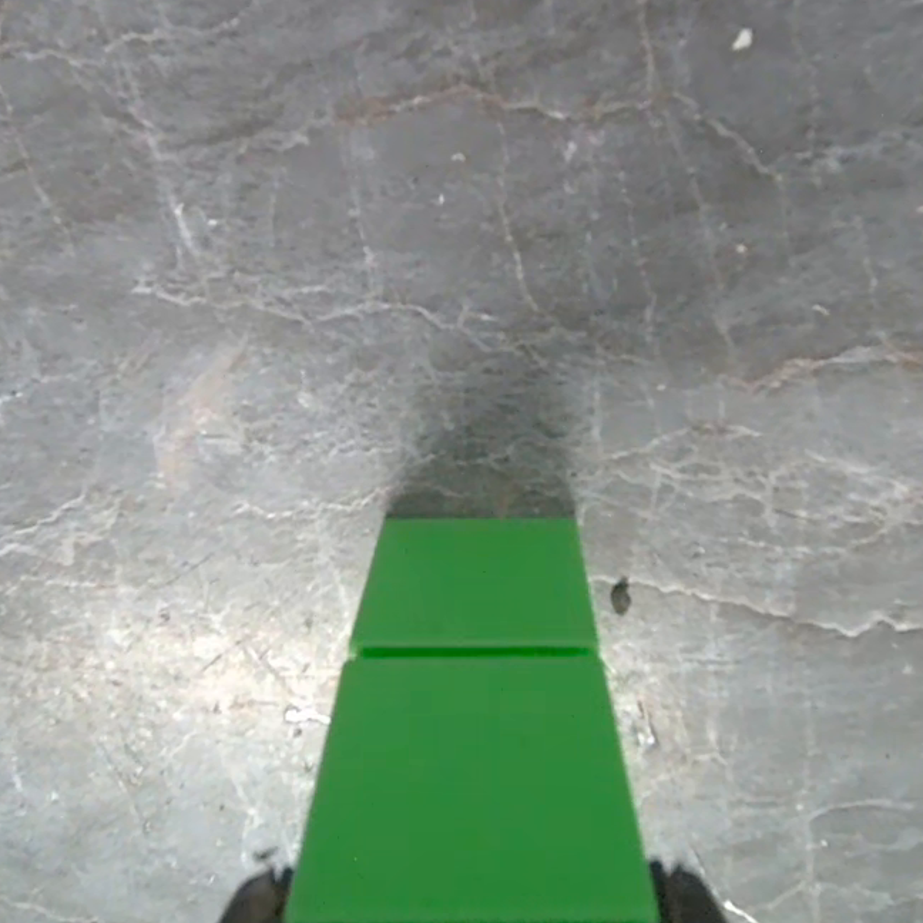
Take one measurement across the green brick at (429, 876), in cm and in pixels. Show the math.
Real size ~ 3.2 cm
Opposite edges: (295, 876), (648, 876)
Size in pixels = 648 - 295 = 353 px
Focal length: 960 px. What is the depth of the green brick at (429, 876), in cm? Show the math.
Depth = focal length * real size / size in pixels = 960 * 3.2 / 353 = 8.7 cm
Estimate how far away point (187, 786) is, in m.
0.169
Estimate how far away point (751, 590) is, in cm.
15.7
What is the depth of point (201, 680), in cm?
16.4
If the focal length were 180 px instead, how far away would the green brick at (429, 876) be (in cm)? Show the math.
Depth = focal length * real size / size in pixels = 180 * 3.2 / 353 = 1.6 cm
